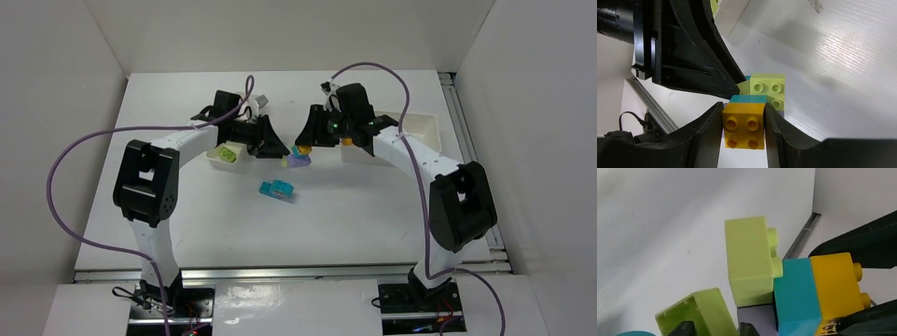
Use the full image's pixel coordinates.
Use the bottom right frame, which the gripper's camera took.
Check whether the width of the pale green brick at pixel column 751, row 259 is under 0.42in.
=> no
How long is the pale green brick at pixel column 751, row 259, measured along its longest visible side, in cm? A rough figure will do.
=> about 4cm
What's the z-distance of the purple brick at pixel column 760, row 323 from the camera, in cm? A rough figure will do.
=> about 15cm
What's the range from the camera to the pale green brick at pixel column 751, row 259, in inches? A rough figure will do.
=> about 5in
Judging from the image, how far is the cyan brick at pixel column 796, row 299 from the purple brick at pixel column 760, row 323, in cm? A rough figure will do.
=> about 2cm
